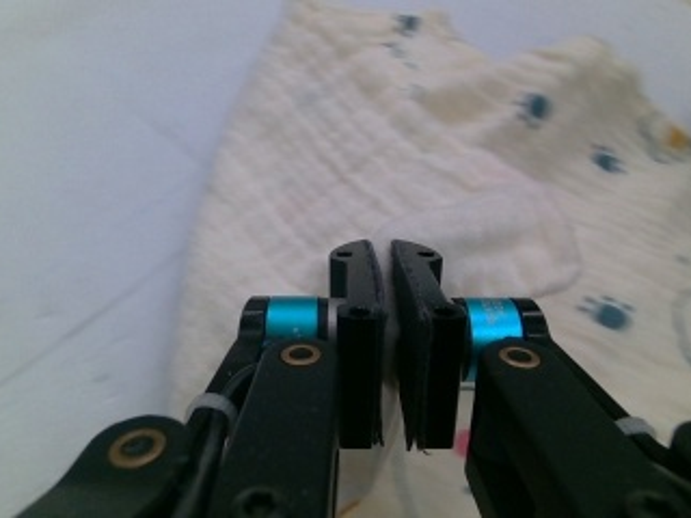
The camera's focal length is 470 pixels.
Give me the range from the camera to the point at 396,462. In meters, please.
About 0.108 meters from the camera.
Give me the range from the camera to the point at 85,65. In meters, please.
About 0.218 meters from the camera.
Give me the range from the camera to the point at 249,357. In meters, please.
About 0.078 meters from the camera.
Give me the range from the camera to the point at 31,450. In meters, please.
About 0.120 meters from the camera.
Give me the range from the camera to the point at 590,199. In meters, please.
About 0.196 meters from the camera.
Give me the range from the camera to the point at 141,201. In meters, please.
About 0.173 meters from the camera.
